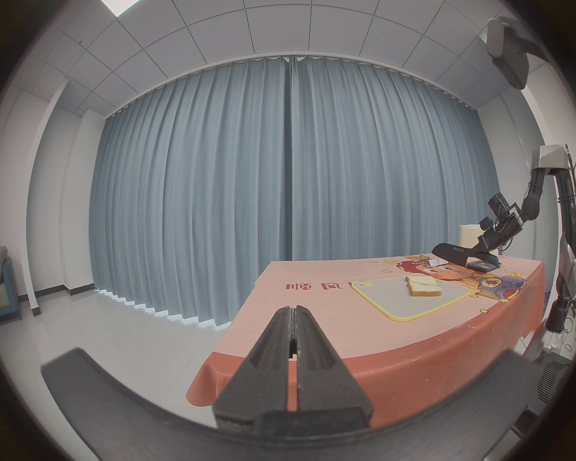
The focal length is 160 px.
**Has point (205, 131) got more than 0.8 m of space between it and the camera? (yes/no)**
yes

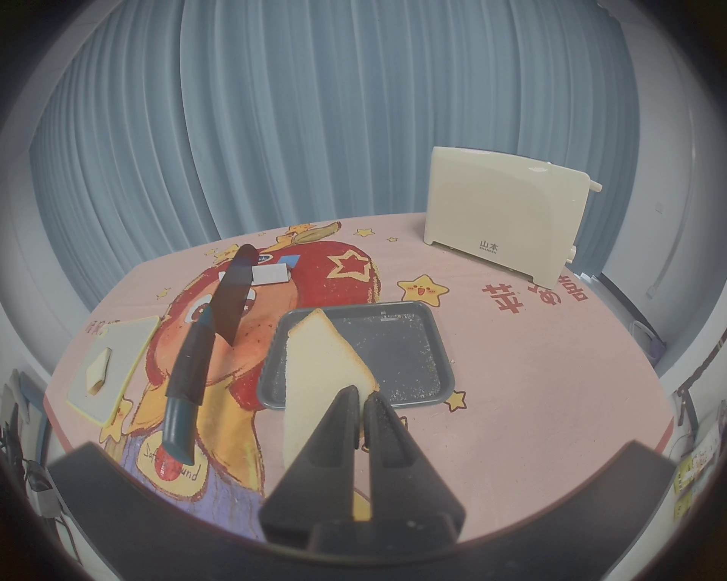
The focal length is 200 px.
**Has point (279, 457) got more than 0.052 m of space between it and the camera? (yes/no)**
yes

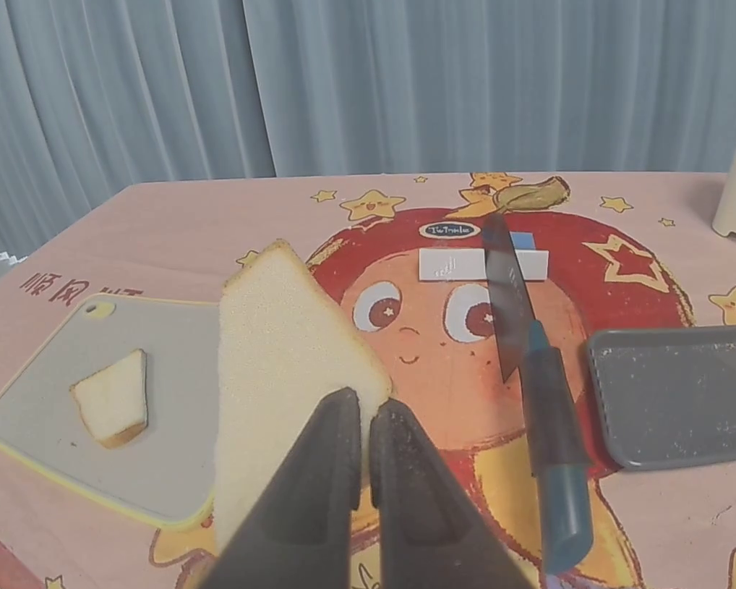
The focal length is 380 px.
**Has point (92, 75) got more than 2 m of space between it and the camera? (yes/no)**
no

